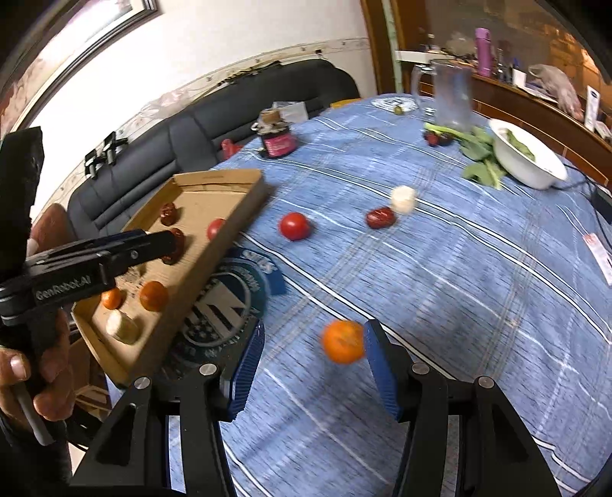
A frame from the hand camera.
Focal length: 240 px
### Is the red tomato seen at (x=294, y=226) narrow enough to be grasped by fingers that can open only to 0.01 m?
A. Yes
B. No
B. No

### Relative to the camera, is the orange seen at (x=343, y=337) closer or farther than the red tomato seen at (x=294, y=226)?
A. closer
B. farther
A. closer

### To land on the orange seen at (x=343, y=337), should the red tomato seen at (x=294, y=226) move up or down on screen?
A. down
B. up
A. down

